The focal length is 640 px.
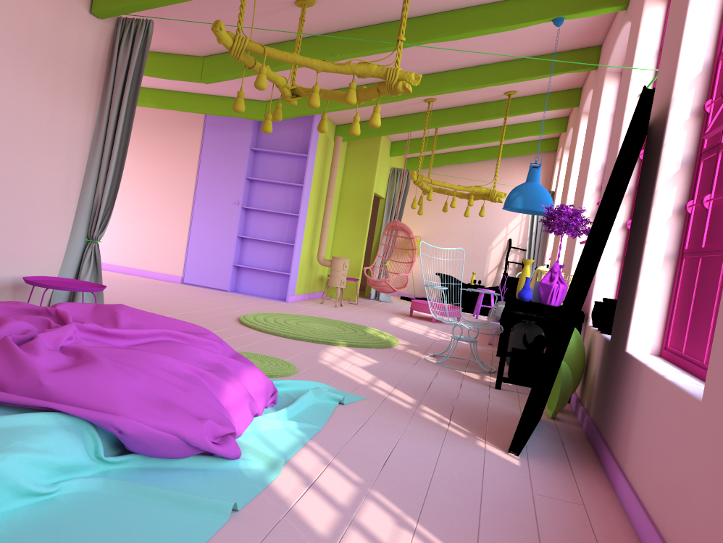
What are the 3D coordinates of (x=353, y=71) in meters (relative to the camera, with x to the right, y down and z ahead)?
(-0.06, -1.55, 5.01)

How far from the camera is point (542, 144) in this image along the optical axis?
14.4 metres

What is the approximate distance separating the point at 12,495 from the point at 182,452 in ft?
2.30

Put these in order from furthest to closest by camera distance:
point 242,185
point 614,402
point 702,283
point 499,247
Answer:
point 499,247, point 242,185, point 614,402, point 702,283

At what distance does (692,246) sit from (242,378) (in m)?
2.69

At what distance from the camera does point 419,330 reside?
9.27 metres

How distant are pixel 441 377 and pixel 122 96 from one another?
3.86m

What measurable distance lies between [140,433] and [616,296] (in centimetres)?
431

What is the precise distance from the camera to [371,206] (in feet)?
39.8

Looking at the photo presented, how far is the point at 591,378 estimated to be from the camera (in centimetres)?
491

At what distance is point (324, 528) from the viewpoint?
8.01 ft

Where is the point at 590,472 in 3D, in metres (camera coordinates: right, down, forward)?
(1.32, 1.16, 3.69)

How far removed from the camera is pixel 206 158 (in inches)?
410

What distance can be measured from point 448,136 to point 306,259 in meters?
4.16

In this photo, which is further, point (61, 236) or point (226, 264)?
point (226, 264)

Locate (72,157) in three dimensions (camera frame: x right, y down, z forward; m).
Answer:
(-2.47, -0.97, 5.50)

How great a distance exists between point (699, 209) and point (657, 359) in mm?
880

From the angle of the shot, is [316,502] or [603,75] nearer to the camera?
[316,502]

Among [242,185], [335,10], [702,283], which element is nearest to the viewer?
[702,283]

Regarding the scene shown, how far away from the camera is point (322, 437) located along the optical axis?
357 cm

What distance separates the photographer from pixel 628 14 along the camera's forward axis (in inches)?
249

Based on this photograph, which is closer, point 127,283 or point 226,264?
point 127,283

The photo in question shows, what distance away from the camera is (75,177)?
557 cm
